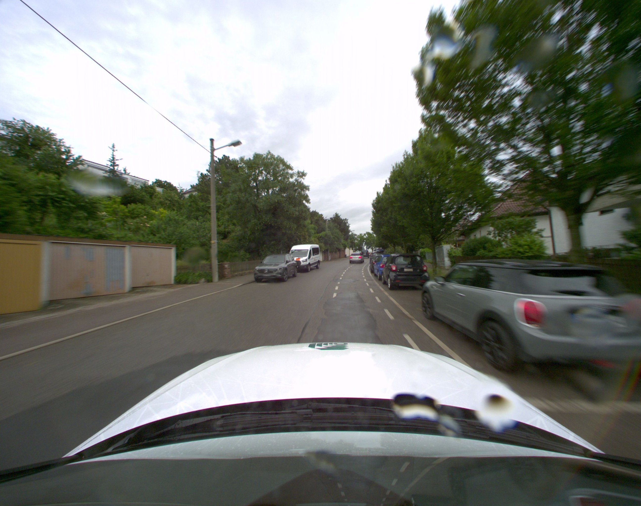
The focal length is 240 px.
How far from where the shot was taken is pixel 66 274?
9178 millimetres

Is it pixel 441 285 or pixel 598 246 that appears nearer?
pixel 441 285

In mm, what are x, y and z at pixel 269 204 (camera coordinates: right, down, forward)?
(-5413, -4475, 23313)

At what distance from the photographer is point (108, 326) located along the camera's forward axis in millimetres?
5563

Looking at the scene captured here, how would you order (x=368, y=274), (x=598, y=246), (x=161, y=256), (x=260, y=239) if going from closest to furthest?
(x=598, y=246) → (x=161, y=256) → (x=368, y=274) → (x=260, y=239)

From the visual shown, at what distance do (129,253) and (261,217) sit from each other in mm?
14554

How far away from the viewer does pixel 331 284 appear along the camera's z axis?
12.2 metres

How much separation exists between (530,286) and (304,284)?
10238 mm

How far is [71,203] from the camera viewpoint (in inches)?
697

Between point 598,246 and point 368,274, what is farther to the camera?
point 368,274

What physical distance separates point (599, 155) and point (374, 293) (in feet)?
22.4

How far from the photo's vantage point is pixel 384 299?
316 inches

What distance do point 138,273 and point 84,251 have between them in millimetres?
3045

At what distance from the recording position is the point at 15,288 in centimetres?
724

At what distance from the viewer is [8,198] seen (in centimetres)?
1132

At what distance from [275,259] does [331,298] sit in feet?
28.2

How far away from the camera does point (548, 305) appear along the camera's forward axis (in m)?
2.88

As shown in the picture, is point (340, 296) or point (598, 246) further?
point (598, 246)

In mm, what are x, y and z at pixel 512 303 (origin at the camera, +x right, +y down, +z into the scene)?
(2362, 646, 3022)

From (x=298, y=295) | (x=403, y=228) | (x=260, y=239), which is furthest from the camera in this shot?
(x=260, y=239)

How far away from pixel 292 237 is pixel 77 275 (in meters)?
20.3

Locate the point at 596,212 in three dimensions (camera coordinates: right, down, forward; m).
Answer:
(13.64, -1.95, 12.03)

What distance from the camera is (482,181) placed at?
22.8ft
